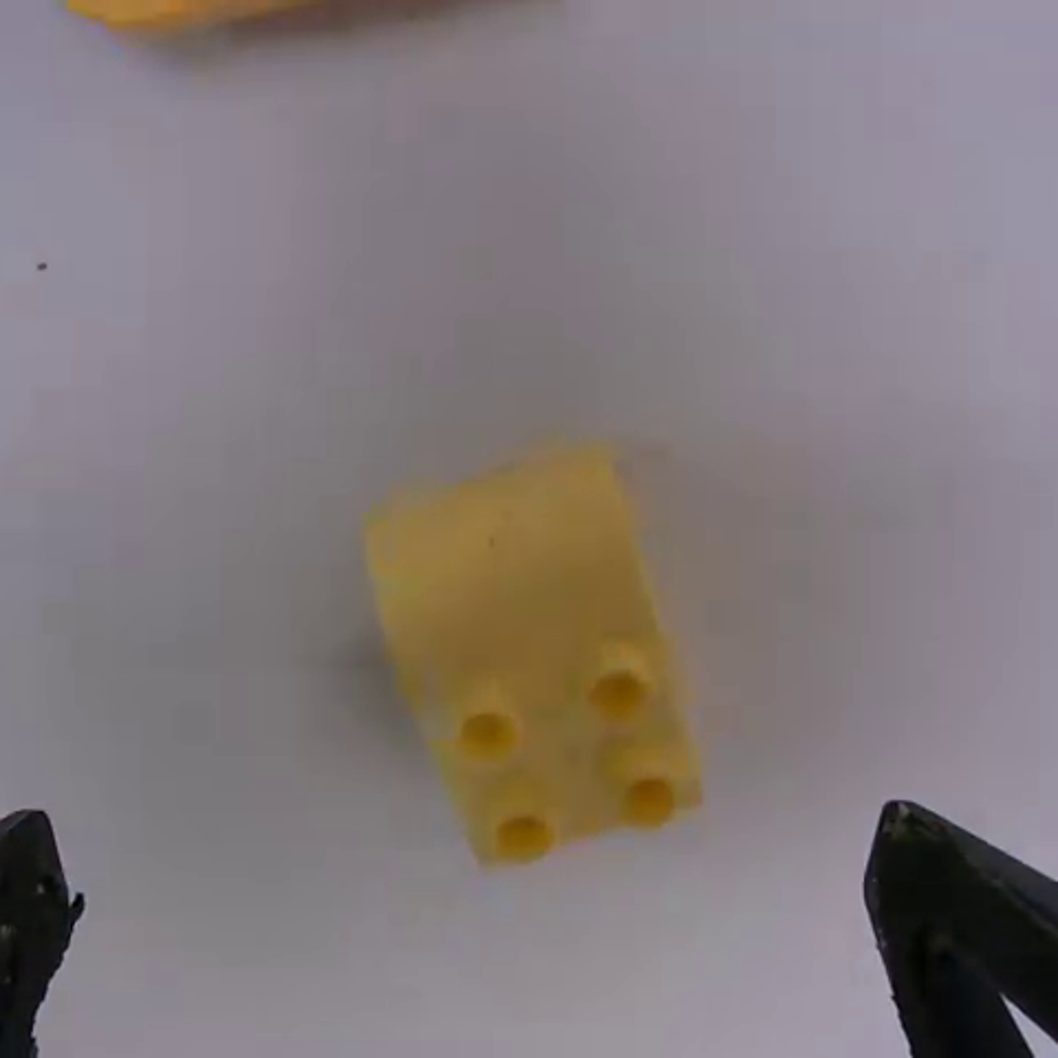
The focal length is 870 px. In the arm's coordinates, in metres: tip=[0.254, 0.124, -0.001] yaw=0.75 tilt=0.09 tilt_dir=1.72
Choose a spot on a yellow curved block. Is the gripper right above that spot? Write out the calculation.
Yellow curved block: at (514, 574)
Going straight down, the gripper lands at: (462, 788)
Gap right in the image: about 0.006 m
Gap up in the image: about 0.027 m
Image right, in the arm's axes = (cos(yaw), sin(yaw)) = (cos(0.75), sin(0.75)) = (0.732, 0.682)
Image up, in the arm's axes = (-sin(yaw), cos(yaw)) = (-0.682, 0.732)
Move = gap right * image right + gap up * image up = 0.006 * (0.732, 0.682) + 0.027 * (-0.682, 0.732) = (-0.014, 0.024) m
New position = tip + move = (0.254, 0.124) + (-0.014, 0.024) = (0.240, 0.148) m
Length of the move = sqrt((-0.014)^2 + 0.024^2) = 0.028 m
Lined up (within 0.02 m)? 0.028 >= 0.02, so no
